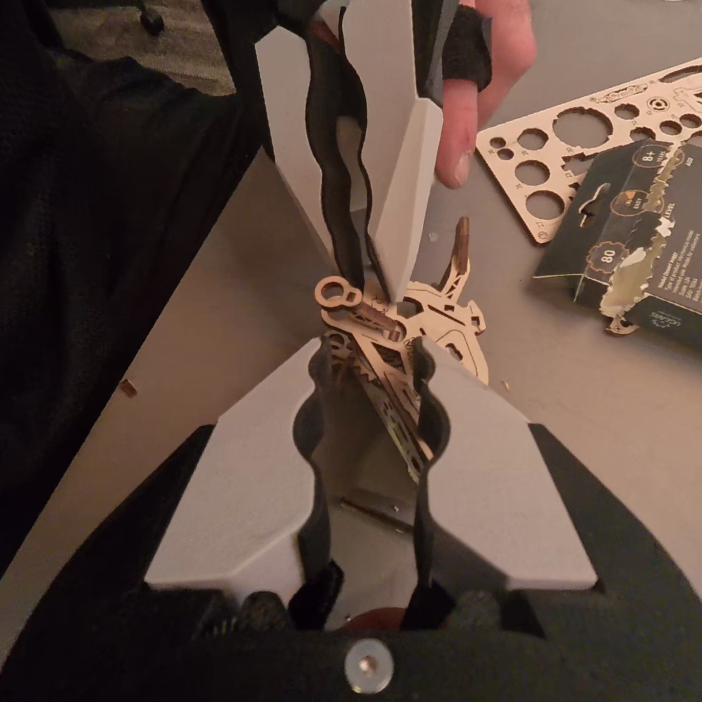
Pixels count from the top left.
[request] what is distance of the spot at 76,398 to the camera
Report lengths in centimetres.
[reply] 21.5 centimetres
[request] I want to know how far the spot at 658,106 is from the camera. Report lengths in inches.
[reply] 10.0 inches
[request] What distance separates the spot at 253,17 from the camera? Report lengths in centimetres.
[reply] 16.1 centimetres
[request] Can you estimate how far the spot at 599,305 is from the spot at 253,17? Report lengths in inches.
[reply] 7.4 inches
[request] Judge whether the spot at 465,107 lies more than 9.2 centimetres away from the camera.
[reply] yes
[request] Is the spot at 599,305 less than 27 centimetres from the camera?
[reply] yes
